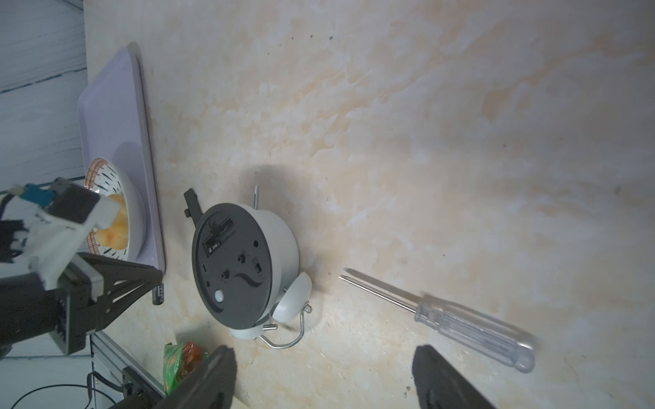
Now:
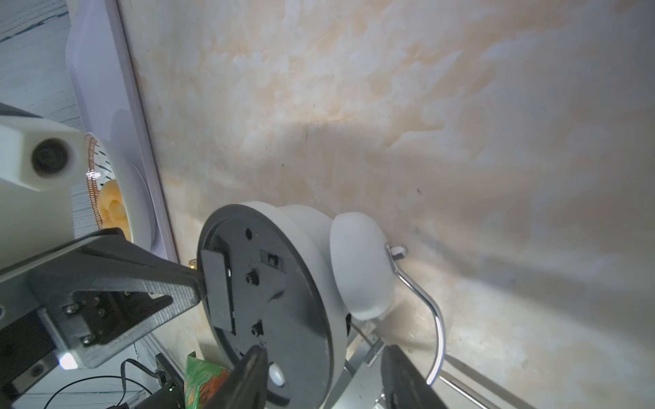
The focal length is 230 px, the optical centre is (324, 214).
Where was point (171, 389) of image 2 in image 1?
[139, 394]
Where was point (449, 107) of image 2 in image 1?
[335, 138]
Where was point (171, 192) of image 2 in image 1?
[166, 203]
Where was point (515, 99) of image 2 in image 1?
[357, 134]
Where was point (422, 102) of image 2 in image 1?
[325, 136]
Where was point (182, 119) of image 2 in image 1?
[184, 147]
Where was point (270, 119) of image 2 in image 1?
[248, 145]
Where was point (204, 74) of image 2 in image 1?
[205, 119]
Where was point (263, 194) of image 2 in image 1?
[242, 193]
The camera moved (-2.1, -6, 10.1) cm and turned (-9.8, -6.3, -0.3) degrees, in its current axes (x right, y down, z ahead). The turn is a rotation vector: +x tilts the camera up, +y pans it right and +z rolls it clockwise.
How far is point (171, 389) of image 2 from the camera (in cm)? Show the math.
Same point in image 1: (139, 394)
Lens distortion: small, but non-square pixels can throw off triangulation
Estimated depth ≈ 41.1 cm
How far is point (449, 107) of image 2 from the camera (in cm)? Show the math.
Same point in image 1: (335, 138)
Lens distortion: small, but non-square pixels can throw off triangulation
Estimated depth ≈ 10.1 cm
